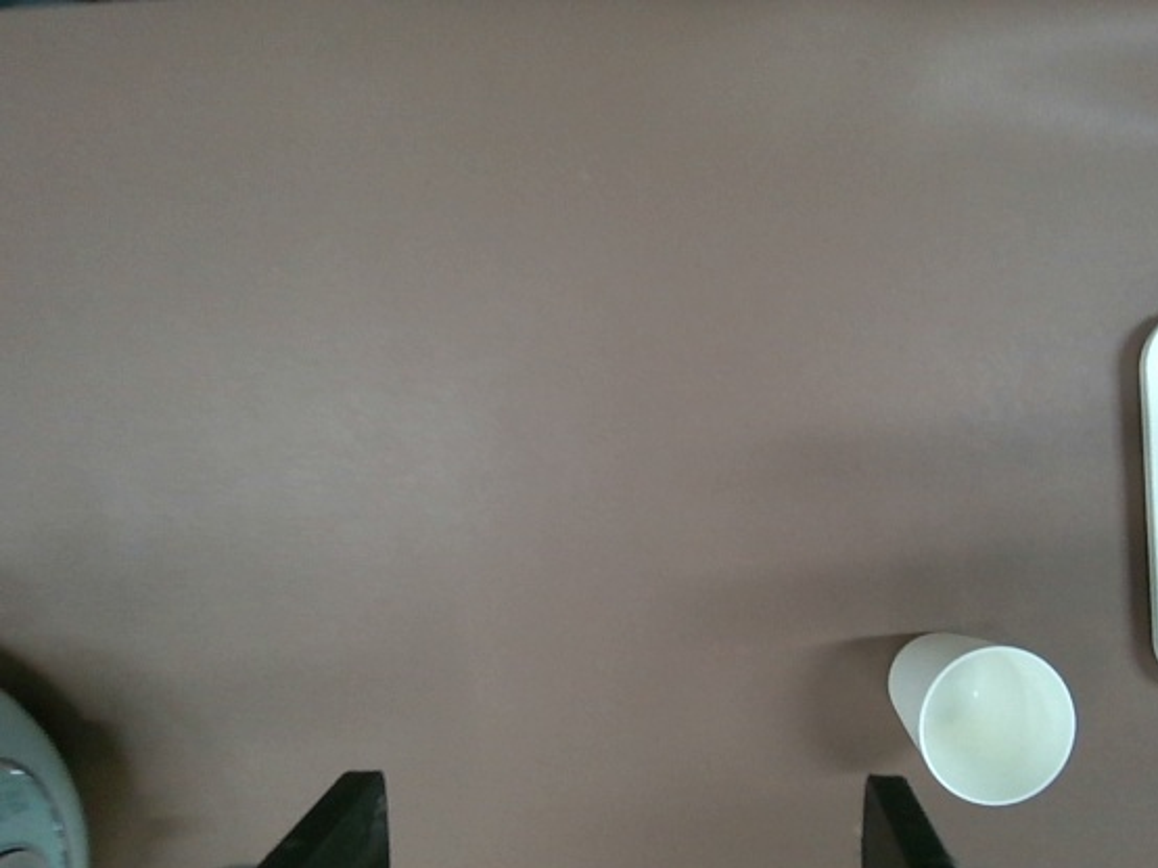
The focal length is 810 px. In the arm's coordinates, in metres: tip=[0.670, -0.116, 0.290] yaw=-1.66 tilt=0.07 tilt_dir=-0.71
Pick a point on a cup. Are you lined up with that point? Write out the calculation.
Cup: pixel (987, 712)
Going straight down, the gripper lands at: (638, 604)
Error right in the image ~ 0.194 m
Error up in the image ~ -0.064 m
Image right, in the arm's axes = (cos(yaw), sin(yaw)) = (cos(-1.66), sin(-1.66)) = (-0.089, -0.996)
Image up, in the arm's axes = (-sin(yaw), cos(yaw)) = (0.996, -0.089)
Move = error right * image right + error up * image up = 0.194 * (-0.089, -0.996) + (-0.064) * (0.996, -0.089) = (-0.081, -0.188) m
Goal = tip + move = (0.670, -0.116) + (-0.081, -0.188) = (0.589, -0.304) m
Length of the move = sqrt((-0.081)**2 + (-0.188)**2) = 0.205 m
Lined up (within 0.02 m)? 0.205 >= 0.02, so no
